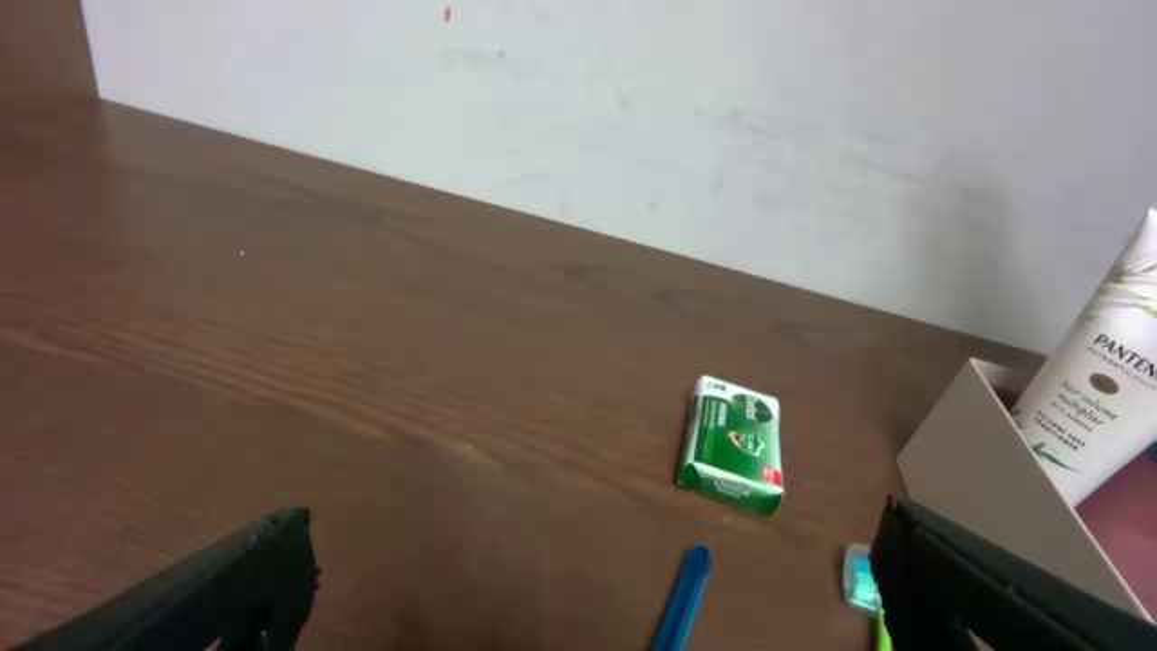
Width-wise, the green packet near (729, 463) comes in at 0.056m.
